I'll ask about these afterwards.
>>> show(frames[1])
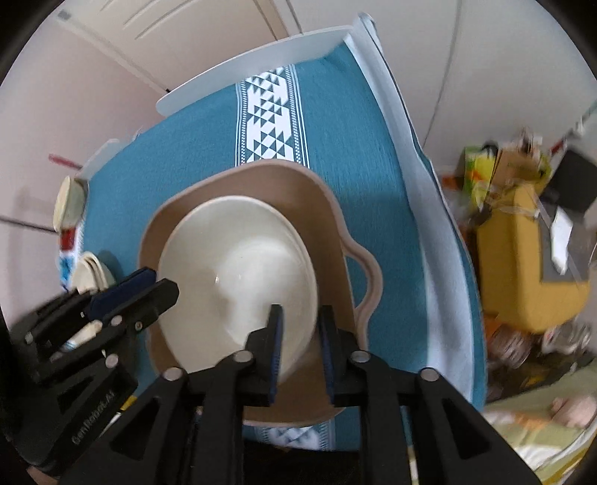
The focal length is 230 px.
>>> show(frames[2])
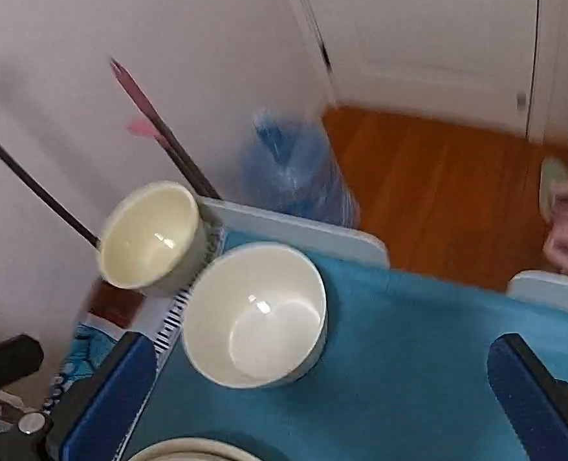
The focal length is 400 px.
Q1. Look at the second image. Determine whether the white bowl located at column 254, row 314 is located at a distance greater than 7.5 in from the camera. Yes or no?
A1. yes

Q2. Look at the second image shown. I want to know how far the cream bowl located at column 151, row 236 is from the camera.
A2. Roughly 15.9 in.

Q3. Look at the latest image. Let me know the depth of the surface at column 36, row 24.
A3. I'd estimate 22.5 in.

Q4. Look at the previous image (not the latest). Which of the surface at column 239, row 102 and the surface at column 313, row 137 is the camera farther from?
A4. The surface at column 239, row 102 sits farther back.

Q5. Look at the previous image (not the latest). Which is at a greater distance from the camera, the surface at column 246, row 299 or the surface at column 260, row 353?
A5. The surface at column 246, row 299 is farther.

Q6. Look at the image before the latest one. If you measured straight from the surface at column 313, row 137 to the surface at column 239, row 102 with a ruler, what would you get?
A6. About 4.4 in, straight-line.

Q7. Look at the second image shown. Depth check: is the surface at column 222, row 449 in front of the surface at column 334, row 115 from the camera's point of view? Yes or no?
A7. yes

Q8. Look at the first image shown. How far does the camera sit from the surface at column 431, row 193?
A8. 4.5 in.

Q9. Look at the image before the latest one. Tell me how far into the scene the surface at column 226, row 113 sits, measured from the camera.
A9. Maybe 8.8 in.

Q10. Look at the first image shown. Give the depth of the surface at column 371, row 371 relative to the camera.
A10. I'd estimate 2.7 in.

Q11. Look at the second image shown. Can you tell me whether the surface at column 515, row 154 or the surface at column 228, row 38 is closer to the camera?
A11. The surface at column 228, row 38 is closer.

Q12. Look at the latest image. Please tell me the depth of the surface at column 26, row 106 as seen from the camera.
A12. The depth is 24.5 in.

